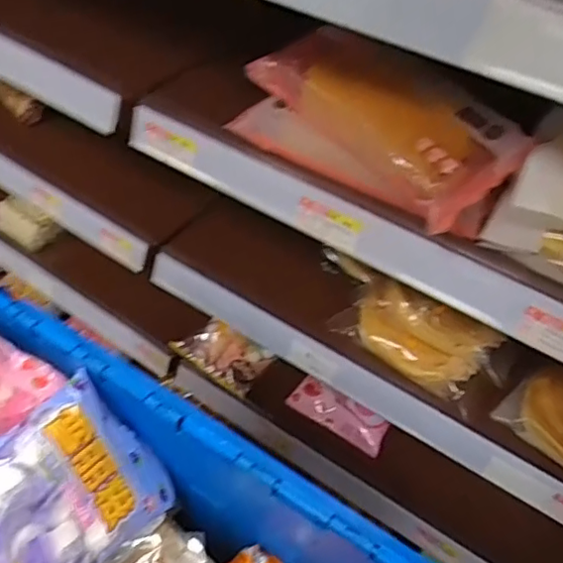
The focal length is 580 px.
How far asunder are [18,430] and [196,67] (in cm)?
38.9

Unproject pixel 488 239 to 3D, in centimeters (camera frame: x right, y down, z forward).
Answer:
(16.3, -3.3, 45.8)

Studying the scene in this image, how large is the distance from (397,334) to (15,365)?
400mm

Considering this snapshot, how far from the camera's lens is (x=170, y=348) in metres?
0.983

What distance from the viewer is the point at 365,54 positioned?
504 mm

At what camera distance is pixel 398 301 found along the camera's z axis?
2.093 feet

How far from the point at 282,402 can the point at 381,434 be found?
6.78 inches

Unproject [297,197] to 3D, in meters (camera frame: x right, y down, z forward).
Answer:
(0.015, -0.077, 0.533)

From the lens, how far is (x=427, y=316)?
627 mm

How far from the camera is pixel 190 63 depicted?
60.1 cm

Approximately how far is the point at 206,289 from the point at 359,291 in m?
0.200

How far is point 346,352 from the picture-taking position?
2.230 feet

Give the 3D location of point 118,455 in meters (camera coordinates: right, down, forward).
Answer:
(-0.150, 0.160, 0.536)

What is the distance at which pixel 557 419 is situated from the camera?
1.980ft

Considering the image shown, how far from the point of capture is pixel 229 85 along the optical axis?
0.591 m

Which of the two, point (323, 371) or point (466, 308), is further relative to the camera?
point (323, 371)

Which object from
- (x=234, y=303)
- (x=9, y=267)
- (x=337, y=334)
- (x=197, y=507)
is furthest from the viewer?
(x=9, y=267)

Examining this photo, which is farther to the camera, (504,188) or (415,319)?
(415,319)

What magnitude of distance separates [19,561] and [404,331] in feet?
1.384

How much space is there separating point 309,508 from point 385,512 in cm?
46.5

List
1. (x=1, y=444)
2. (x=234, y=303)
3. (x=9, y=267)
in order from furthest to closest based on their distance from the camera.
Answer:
(x=9, y=267) → (x=234, y=303) → (x=1, y=444)

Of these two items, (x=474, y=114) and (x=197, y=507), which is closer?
(x=474, y=114)

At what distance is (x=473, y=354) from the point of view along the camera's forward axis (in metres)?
0.622
